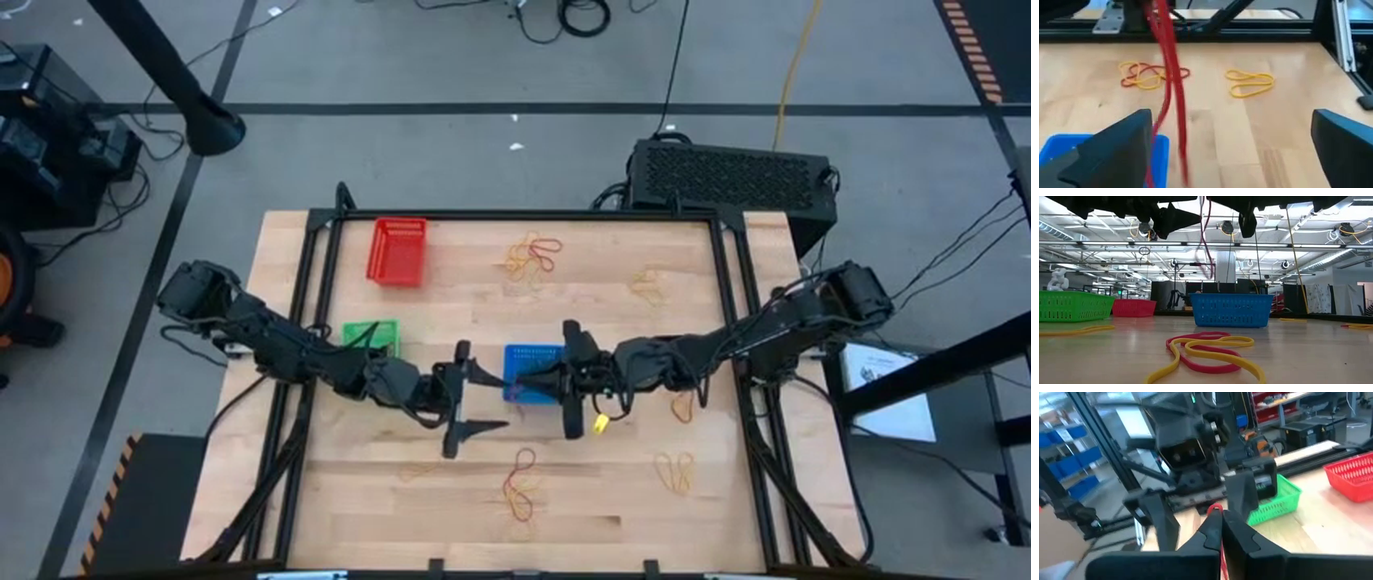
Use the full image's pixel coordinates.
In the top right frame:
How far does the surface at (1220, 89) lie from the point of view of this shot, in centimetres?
45.1 centimetres.
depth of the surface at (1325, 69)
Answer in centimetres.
50.6 centimetres.
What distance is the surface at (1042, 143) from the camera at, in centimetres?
35.4 centimetres.
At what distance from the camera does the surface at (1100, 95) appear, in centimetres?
43.2 centimetres.
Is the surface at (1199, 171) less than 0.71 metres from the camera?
Yes.
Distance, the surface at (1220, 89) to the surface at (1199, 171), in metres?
0.152 metres.
